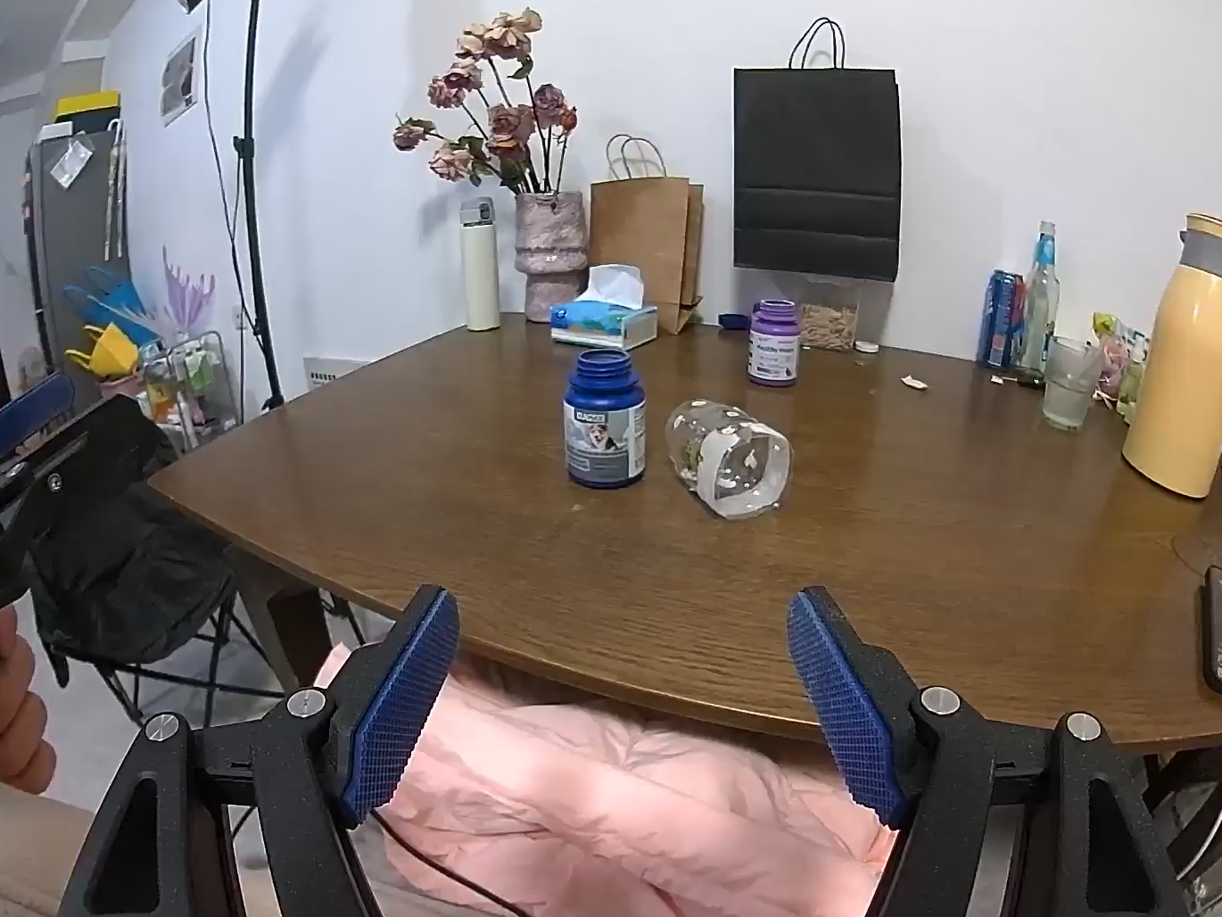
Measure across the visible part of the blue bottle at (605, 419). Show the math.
Physical size ≈ 6.3 cm
Endpoints: (563, 419), (646, 419)
Apparent size = 646 - 563 = 83 px
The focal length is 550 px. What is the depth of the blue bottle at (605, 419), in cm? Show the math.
Depth = focal length · physical size / apparent size = 550 · 6.3 / 83 = 41.7 cm
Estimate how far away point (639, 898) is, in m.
0.207
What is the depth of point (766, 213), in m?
0.751
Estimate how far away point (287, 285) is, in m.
1.356
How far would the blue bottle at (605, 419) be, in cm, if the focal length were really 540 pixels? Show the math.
Depth = focal length · physical size / apparent size = 540 · 6.3 / 83 = 41.0 cm
